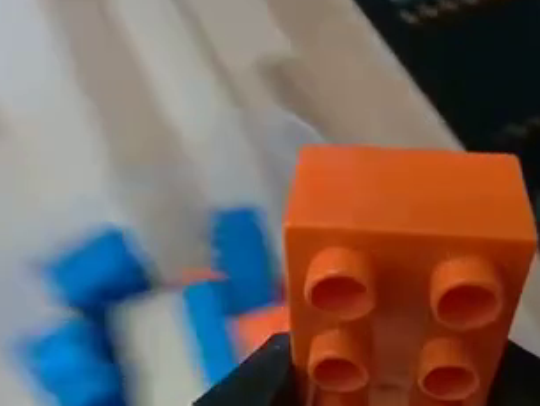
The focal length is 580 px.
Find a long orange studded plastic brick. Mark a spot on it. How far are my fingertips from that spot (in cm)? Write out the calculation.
Where the fingertips would meet: at (382, 363), depth ≈ 11.0 cm
Long orange studded plastic brick: at (408, 312), depth ≈ 7.9 cm
Forward = object depth - fingertip depth = 7.9 - 11.0 = -3.1 cm
Right of the fingertips ≈ 0.1 cm
Down from the fingertips ≈ -1.2 cm
Distance = sqrt(forward^2 + right^2 + down^2) = sqrt((-3.1)^2 + 0.1^2 + (-1.2)^2) = 3.3 cm
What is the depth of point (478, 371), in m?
0.084
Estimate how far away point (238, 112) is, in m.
0.336
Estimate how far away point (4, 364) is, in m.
0.267
